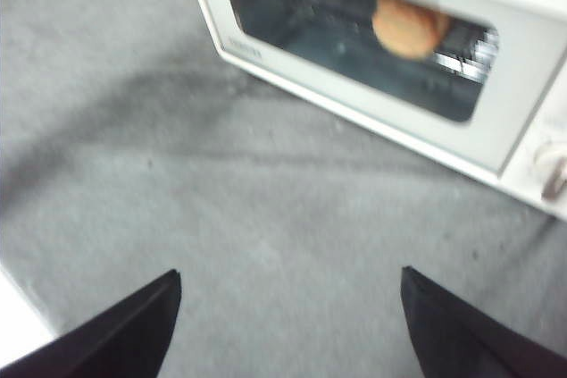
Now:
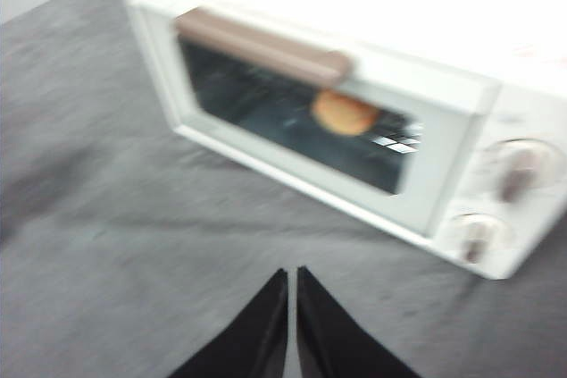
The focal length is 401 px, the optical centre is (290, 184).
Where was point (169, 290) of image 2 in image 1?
[219, 221]
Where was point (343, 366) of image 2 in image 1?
on the gripper
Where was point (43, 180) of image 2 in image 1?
[94, 111]
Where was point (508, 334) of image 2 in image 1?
out of view
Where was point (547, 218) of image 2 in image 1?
out of view
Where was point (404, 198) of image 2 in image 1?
[473, 129]
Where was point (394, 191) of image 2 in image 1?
[461, 120]
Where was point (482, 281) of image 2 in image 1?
[556, 222]
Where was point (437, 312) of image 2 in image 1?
[503, 254]
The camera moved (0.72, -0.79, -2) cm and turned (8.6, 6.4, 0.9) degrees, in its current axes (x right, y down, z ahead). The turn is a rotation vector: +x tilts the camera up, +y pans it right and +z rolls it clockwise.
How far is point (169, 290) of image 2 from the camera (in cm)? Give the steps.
In image 1: (219, 221)
Lens distortion: small
Corrected for the turn = (219, 221) rotated by (-8.6, -6.4, -0.9) degrees = (170, 287)
Disparity in y = 287 − 290 = -3 px, too small to triangulate
Estimated depth ≈ 35.9 cm
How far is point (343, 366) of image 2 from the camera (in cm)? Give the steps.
In image 1: it moves with the camera, so can't triangulate
Estimated depth ≈ 7.2 cm
